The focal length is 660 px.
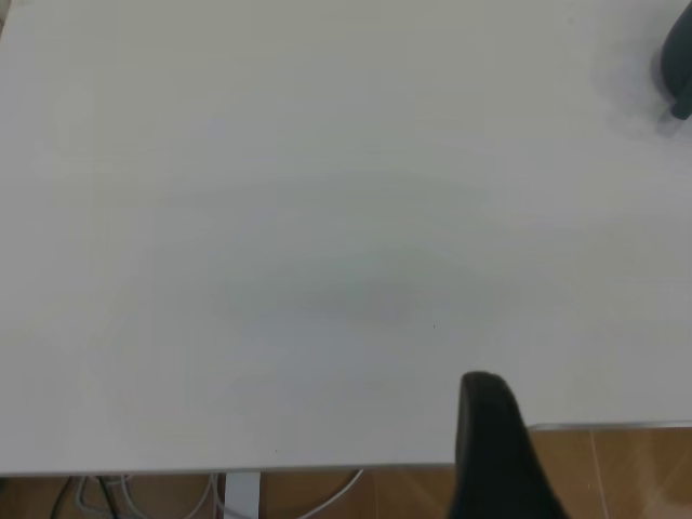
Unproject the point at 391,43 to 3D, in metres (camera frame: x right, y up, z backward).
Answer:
(0.033, 0.189, -0.563)

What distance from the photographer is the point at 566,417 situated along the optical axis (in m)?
0.434

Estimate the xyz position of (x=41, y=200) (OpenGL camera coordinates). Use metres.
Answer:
(-0.234, 0.050, -0.501)

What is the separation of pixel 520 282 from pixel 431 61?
20.8 cm

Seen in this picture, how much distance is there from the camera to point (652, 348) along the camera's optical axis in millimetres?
453

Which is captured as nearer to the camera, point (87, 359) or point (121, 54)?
point (87, 359)

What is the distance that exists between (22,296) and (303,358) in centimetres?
20.3

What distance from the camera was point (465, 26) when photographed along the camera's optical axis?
0.571 m

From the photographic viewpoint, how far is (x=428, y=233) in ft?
1.606

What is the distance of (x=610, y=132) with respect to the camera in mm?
525

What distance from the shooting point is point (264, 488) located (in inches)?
44.13

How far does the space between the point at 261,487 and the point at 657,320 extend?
823 millimetres

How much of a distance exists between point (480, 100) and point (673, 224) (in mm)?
175

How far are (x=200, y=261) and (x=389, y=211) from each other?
144mm

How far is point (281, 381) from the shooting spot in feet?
1.458

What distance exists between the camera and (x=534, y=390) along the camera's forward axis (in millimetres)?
441

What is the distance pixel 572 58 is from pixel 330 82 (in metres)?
0.202

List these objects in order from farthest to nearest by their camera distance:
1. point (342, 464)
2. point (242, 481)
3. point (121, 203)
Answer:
point (242, 481) → point (121, 203) → point (342, 464)

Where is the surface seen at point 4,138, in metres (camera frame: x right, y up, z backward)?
(-0.273, 0.101, -0.524)

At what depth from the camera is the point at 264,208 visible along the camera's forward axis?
49.8 centimetres

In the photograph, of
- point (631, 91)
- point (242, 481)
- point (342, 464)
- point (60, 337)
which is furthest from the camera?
point (242, 481)

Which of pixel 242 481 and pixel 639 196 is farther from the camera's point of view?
pixel 242 481

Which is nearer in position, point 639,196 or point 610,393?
point 610,393
